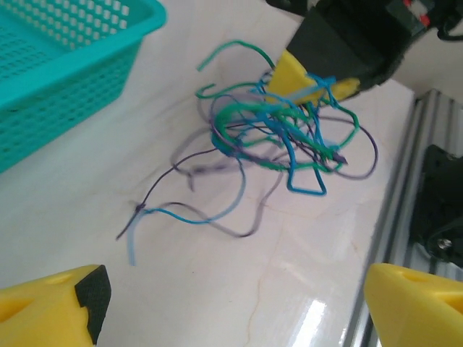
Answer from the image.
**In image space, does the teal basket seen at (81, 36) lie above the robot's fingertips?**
Yes

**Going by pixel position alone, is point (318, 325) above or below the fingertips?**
Below

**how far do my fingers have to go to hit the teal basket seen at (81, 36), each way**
Left 173 millimeters, up 73 millimeters and forward 281 millimeters

